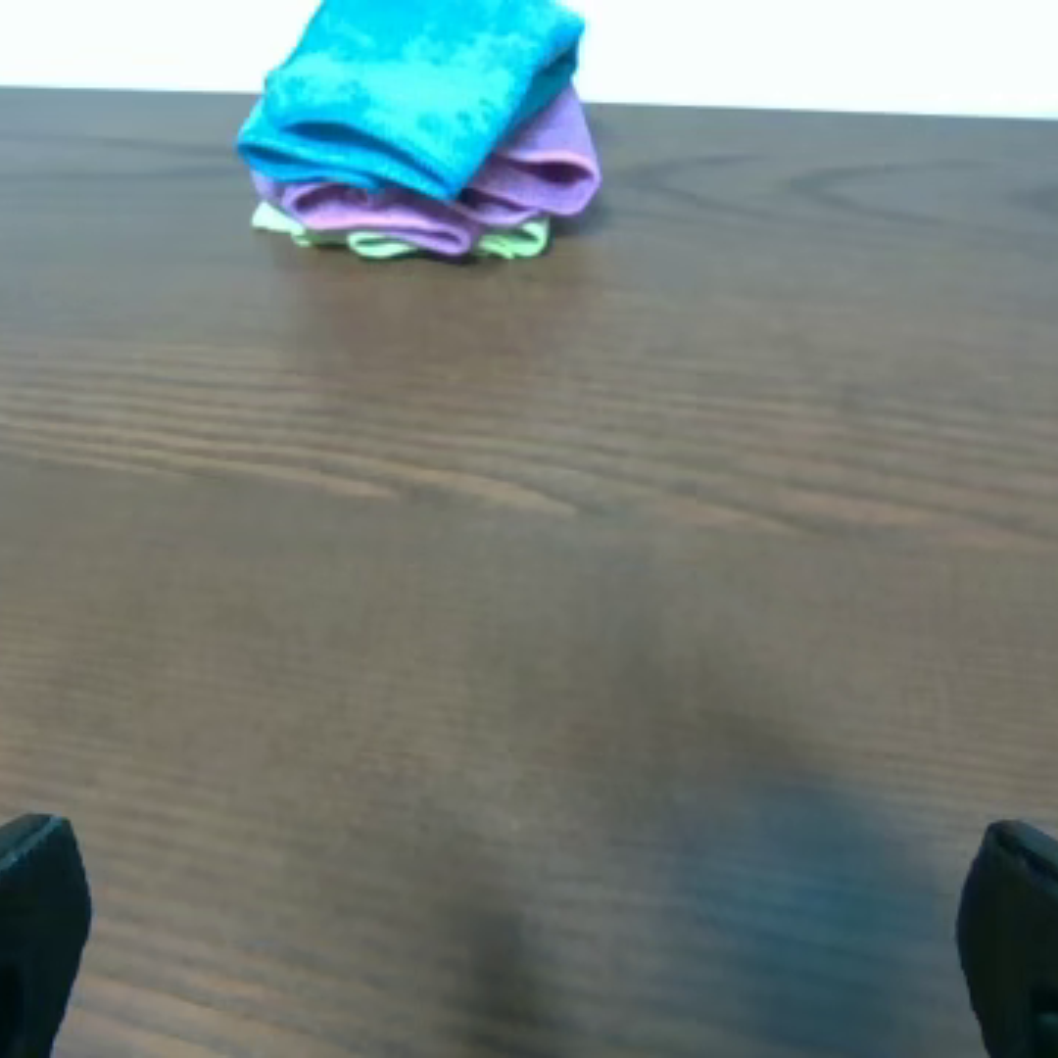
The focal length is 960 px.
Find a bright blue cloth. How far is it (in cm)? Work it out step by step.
Pixel: (412, 77)
Edges: (260, 99), (548, 99)
Apparent span = 548 - 260 = 288 px
Physical span ≈ 12.3 cm
Depth = focal length · physical span / apparent span = 960 · 12.3 / 288 = 41.0 cm
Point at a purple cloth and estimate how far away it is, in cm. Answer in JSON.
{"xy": [539, 180], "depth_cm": 42.6}
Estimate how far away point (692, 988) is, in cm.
21.4
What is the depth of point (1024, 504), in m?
0.320
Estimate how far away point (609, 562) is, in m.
0.306
